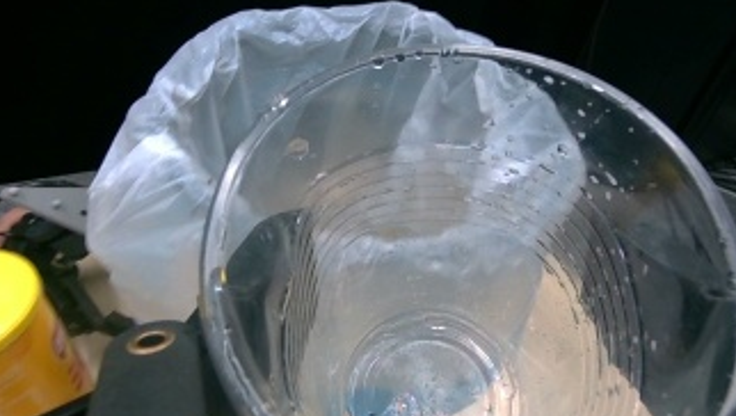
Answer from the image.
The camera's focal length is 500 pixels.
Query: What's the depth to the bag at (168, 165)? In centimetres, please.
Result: 23.0
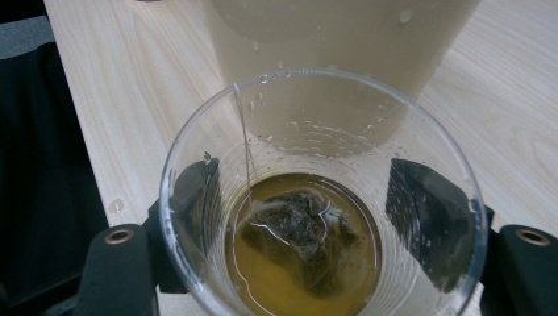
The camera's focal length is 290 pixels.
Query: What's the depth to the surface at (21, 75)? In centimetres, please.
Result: 31.1
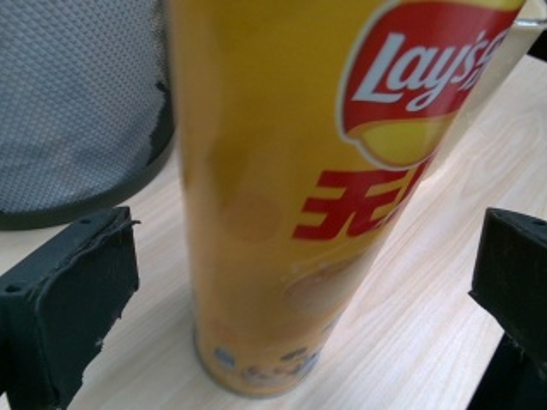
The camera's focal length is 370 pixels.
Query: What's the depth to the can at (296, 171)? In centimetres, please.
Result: 8.0
